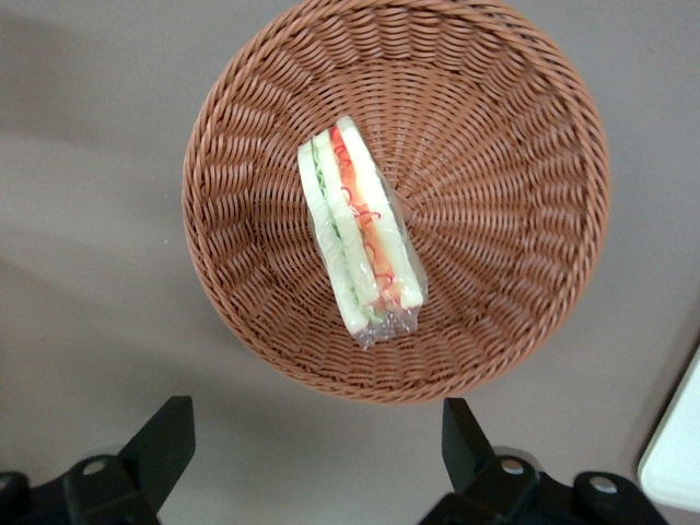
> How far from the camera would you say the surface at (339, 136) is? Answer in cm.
28.3 cm
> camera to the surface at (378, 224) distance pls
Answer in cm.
25.1 cm
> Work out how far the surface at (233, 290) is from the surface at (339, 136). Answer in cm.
14.0 cm
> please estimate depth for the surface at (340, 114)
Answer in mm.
317 mm
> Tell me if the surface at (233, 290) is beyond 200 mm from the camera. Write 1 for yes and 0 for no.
1
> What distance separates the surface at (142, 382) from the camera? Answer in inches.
15.9 in
